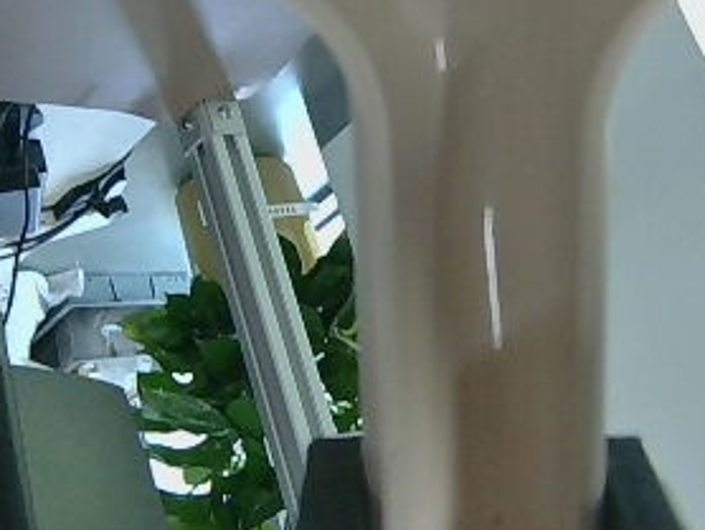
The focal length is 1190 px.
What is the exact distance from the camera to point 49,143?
2.879 ft

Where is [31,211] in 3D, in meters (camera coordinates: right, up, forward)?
(-0.230, 0.039, 0.861)

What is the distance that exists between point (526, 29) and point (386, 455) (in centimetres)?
5.4

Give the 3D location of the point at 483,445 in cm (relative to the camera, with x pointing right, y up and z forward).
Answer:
(1.6, -2.2, 14.4)

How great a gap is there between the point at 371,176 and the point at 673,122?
1641 millimetres

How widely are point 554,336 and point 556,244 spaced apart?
0.035 feet

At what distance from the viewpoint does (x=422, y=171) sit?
14.2 centimetres

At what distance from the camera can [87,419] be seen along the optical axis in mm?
916

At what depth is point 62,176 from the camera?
36.65 inches

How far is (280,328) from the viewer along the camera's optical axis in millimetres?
712

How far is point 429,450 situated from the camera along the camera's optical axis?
5.65 inches

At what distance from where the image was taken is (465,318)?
14.2cm

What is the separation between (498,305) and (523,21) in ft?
0.12

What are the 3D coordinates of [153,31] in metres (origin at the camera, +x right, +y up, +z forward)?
(-0.112, 0.131, 0.664)

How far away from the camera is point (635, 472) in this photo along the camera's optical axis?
14.0cm

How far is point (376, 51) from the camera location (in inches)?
5.61
